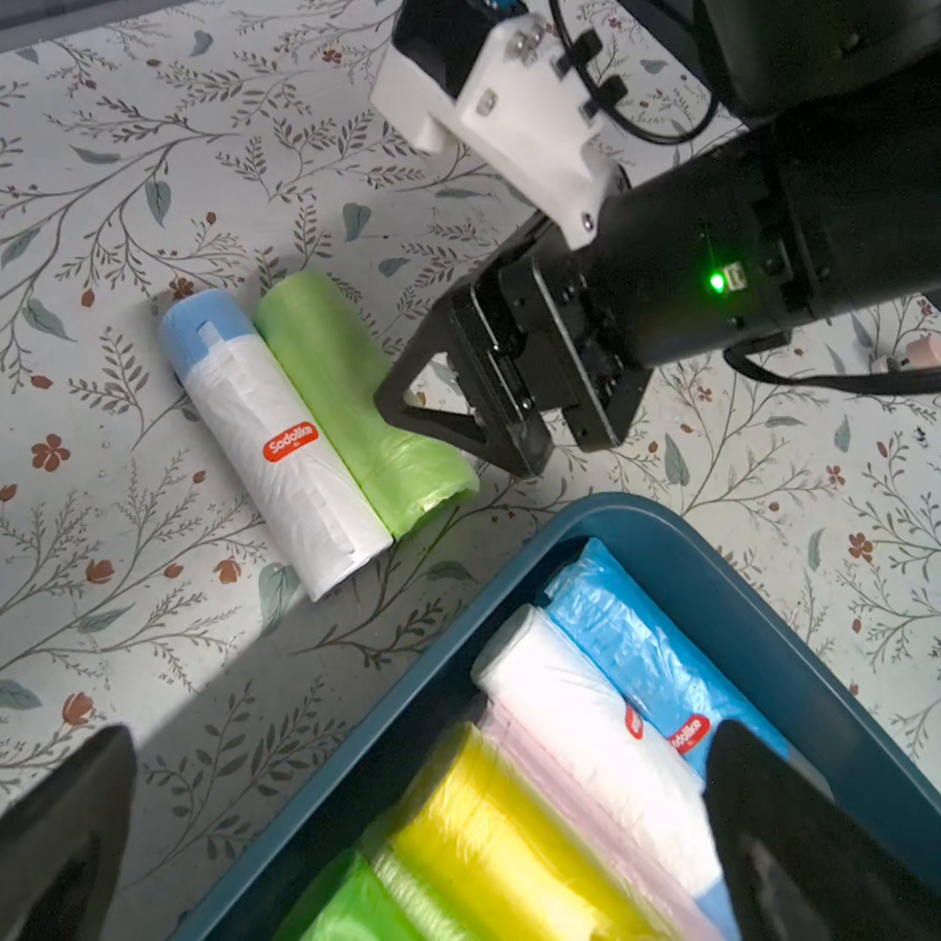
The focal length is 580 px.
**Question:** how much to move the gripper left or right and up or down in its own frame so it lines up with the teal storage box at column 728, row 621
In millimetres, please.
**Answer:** 144 mm to the right / 108 mm down

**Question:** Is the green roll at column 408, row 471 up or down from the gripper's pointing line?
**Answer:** down

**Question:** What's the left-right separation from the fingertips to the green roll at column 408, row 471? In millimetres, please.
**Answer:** 3 mm to the left

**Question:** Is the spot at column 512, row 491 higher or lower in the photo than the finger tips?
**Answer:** higher

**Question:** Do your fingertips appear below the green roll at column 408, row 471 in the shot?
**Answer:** yes

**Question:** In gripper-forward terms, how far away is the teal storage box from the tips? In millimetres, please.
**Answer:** ~136 mm

